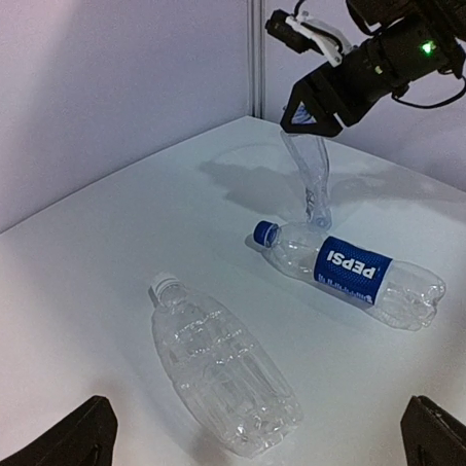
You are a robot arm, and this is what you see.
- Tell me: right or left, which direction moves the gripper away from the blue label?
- left
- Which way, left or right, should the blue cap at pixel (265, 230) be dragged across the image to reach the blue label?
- right
